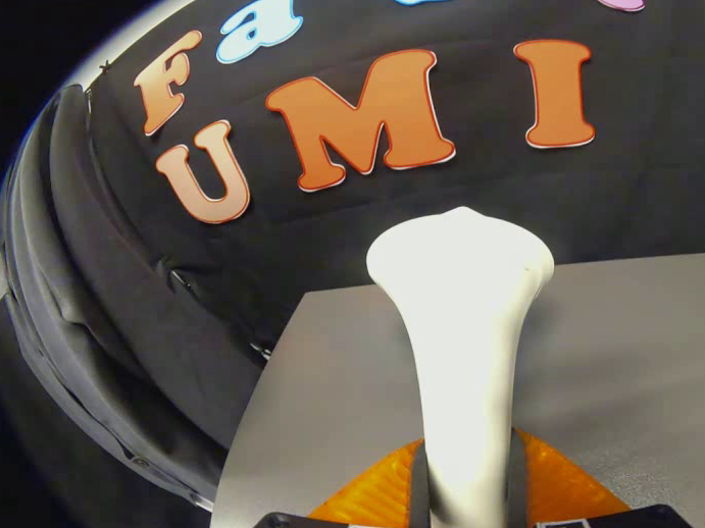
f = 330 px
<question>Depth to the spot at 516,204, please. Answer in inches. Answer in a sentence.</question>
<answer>The distance from the camera to the spot at 516,204 is 30.1 in.</answer>
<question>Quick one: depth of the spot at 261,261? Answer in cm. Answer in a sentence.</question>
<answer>The estimated depth of the spot at 261,261 from the camera is 100.0 cm.</answer>
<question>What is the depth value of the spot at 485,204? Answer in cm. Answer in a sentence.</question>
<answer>From the viewpoint of this photo, the spot at 485,204 is 78.3 cm away.</answer>
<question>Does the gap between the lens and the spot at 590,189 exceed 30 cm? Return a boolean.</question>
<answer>true</answer>
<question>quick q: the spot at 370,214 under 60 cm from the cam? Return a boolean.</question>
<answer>false</answer>
